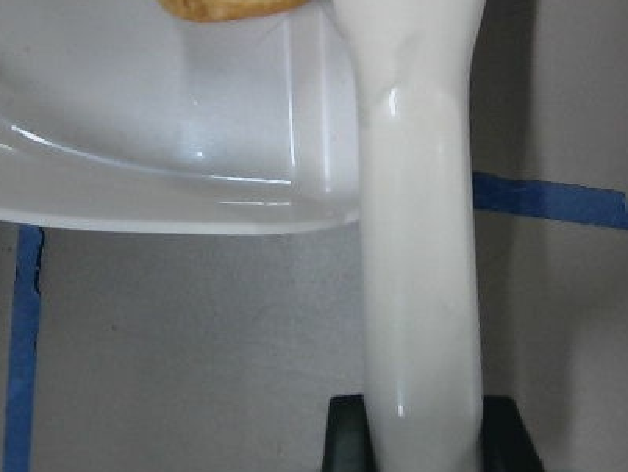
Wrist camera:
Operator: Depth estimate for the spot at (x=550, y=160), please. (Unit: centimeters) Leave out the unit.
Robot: 19.2
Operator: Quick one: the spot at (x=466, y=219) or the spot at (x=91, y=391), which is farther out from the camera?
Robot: spot at (x=91, y=391)
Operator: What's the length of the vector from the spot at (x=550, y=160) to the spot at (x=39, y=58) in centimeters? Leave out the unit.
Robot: 14.9
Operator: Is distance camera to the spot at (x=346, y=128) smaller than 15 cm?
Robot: No.
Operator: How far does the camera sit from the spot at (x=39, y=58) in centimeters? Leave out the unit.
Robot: 21.5
